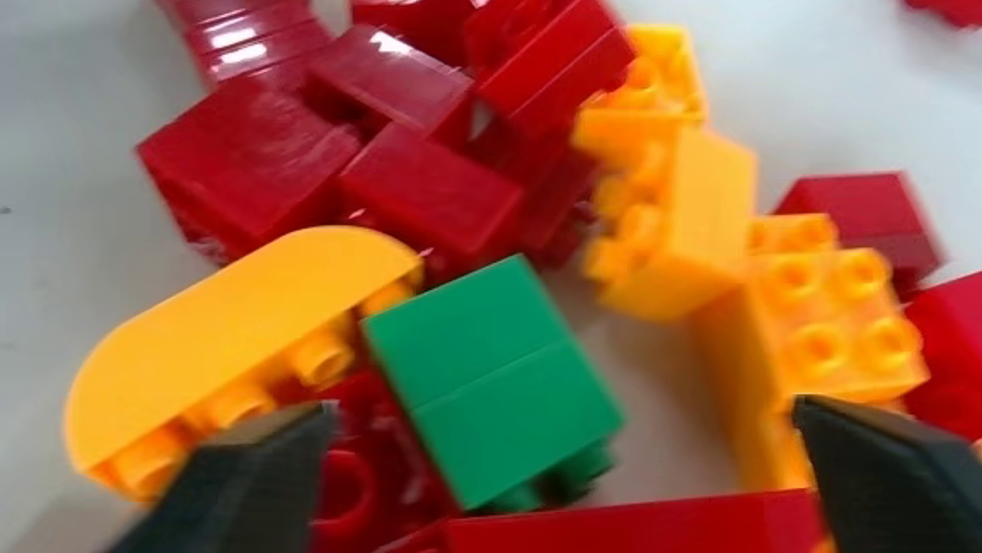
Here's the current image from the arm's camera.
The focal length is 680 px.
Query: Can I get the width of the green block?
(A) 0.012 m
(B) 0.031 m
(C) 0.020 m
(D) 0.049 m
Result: (B) 0.031 m
